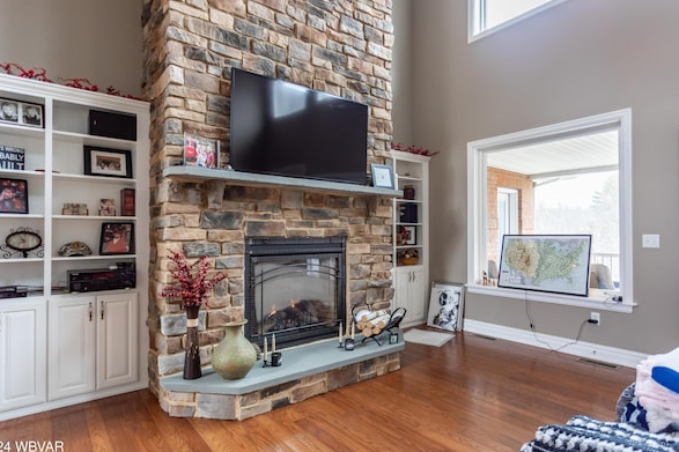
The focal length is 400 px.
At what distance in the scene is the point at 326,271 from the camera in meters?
3.53

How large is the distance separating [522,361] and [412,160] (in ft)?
8.44

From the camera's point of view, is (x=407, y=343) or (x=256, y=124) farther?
(x=407, y=343)

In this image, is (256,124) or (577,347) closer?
(256,124)

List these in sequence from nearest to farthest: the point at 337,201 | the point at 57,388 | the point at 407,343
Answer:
the point at 57,388 → the point at 337,201 → the point at 407,343

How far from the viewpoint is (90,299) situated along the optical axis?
9.31ft

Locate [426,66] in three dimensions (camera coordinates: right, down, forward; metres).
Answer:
(1.16, -2.13, 5.34)

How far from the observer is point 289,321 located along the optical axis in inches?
131

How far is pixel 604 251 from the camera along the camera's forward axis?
498cm

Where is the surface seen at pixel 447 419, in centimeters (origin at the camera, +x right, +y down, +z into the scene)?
(68, 123, 256)

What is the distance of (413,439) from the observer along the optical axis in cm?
231

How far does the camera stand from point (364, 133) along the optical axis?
3.62 m

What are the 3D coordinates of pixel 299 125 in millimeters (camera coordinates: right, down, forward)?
(-322, -802, 3192)

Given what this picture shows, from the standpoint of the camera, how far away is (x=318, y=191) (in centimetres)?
331

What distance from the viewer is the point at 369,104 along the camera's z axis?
3.83 meters

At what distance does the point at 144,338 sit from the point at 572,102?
14.4 ft

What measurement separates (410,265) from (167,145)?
3.32m

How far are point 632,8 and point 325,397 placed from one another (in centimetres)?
425

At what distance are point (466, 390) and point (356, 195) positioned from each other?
1805 millimetres

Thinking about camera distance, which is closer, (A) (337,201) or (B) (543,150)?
(A) (337,201)

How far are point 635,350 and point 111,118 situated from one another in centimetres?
474

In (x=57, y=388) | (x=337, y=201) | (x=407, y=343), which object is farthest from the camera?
(x=407, y=343)

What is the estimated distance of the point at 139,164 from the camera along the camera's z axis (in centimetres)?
305
